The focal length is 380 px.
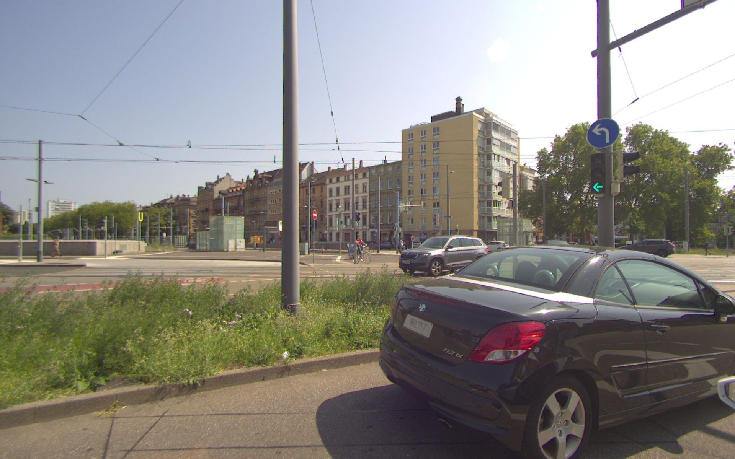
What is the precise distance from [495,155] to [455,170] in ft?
29.7

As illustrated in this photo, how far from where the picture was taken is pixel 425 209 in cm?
7125

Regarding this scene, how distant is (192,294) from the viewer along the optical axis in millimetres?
6118

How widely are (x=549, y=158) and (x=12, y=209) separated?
6966 cm

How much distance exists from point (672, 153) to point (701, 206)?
10019 mm

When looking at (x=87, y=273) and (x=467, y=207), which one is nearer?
(x=87, y=273)

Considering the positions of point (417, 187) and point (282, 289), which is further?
point (417, 187)

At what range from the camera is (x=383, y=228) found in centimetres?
7871

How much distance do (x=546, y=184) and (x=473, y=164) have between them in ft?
40.0

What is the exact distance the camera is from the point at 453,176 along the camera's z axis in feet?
221

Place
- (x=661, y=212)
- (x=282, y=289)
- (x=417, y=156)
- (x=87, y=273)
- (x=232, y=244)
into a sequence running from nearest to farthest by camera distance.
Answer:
(x=282, y=289) < (x=87, y=273) < (x=232, y=244) < (x=661, y=212) < (x=417, y=156)

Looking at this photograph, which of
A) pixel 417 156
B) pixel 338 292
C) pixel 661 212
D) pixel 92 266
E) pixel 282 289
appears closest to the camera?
pixel 282 289

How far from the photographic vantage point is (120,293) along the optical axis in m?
5.93

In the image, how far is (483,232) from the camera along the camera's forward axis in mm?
68400

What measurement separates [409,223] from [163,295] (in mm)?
69193

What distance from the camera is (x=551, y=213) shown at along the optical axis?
61.1m

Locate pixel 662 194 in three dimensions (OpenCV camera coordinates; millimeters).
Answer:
(42089, -5224, 54385)

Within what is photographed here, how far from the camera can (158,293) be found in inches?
241

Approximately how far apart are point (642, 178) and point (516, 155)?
2325 centimetres

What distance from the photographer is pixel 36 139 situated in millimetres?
22862

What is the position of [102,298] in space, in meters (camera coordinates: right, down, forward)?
(-3.99, 0.95, 5.62)

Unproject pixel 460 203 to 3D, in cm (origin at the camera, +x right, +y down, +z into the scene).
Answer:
(1579, -482, 6624)
